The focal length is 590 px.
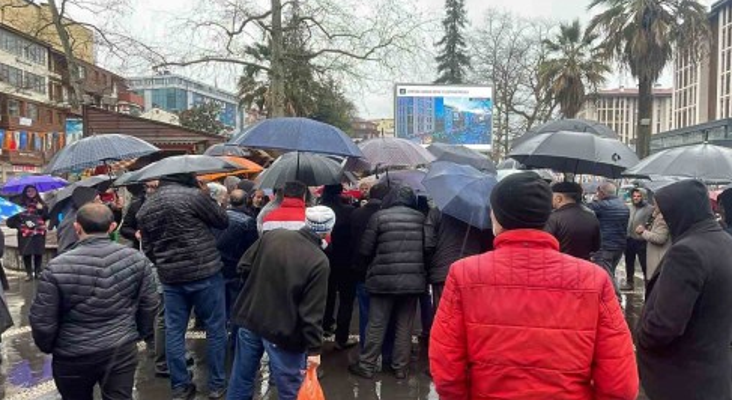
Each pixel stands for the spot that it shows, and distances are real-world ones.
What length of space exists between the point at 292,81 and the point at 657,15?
12901 mm

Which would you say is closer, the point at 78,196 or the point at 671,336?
the point at 671,336

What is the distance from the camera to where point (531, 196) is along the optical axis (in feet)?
6.87

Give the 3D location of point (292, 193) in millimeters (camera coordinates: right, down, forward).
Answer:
(-544, -50, 4430)

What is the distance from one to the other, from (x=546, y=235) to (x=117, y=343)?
8.74 feet

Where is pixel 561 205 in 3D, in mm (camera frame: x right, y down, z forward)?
(1874, 50, 5509)

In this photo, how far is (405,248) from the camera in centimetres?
550

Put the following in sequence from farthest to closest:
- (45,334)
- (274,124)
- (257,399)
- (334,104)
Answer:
(334,104) → (274,124) → (257,399) → (45,334)

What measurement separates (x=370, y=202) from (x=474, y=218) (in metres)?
1.36

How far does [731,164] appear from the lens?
423cm

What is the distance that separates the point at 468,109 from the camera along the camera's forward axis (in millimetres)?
18960

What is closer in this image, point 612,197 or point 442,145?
point 612,197

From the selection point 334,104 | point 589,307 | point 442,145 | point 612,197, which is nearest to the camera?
point 589,307

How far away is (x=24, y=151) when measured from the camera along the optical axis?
56526mm

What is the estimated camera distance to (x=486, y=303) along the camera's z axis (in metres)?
2.08

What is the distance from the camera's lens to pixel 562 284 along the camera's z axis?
2.03 meters

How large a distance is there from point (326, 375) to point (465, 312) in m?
3.86

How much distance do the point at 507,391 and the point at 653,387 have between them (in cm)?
130

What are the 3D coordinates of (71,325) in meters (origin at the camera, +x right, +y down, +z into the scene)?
(-1.68, 0.72, 3.48)

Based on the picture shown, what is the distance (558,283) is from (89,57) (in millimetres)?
28051

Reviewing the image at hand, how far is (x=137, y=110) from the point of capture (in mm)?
71996

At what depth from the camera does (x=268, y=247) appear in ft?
12.7
